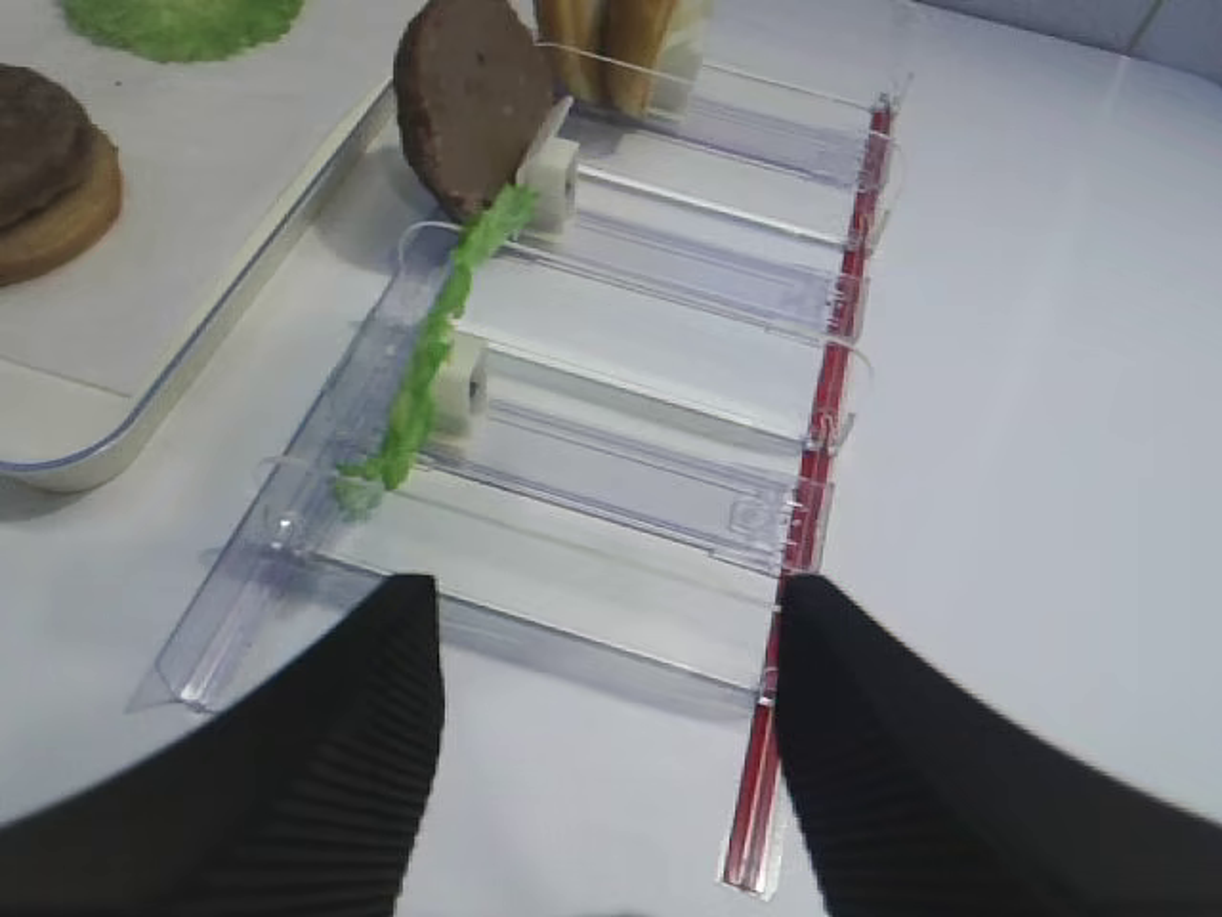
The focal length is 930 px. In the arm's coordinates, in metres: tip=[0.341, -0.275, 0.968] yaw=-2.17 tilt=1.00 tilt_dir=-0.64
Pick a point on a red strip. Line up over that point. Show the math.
Red strip: pixel (745, 868)
Where the gripper would land: (569, 878)
Offset right in the image ~ 0.050 m
Offset up in the image ~ 0.004 m
Image right, in the arm's axes = (cos(yaw), sin(yaw)) = (cos(-2.17), sin(-2.17)) = (-0.564, -0.826)
Image up, in the arm's axes = (-sin(yaw), cos(yaw)) = (0.826, -0.564)
Move = offset right * image right + offset up * image up = 0.050 * (-0.564, -0.826) + 0.004 * (0.826, -0.564) = (-0.025, -0.044) m
New position = tip + move = (0.341, -0.275) + (-0.025, -0.044) = (0.316, -0.319) m
Distance to move = sqrt((-0.025)**2 + (-0.044)**2) = 0.051 m
Already lined up (within 0.02 m)? 0.051 >= 0.02, so no
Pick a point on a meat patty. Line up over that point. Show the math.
Meat patty: pixel (472, 77)
Where the gripper would land: (569, 878)
Offset right in the image ~ -0.048 m
Offset up in the image ~ 0.269 m
Image right, in the arm's axes = (cos(yaw), sin(yaw)) = (cos(-2.17), sin(-2.17)) = (-0.564, -0.826)
Image up, in the arm's axes = (-sin(yaw), cos(yaw)) = (0.826, -0.564)
Move = offset right * image right + offset up * image up = -0.048 * (-0.564, -0.826) + 0.269 * (0.826, -0.564) = (0.249, -0.112) m
New position = tip + move = (0.341, -0.275) + (0.249, -0.112) = (0.590, -0.387) m
Distance to move = sqrt(0.249**2 + (-0.112)**2) = 0.273 m
Already lined up (within 0.02 m)? 0.273 >= 0.02, so no
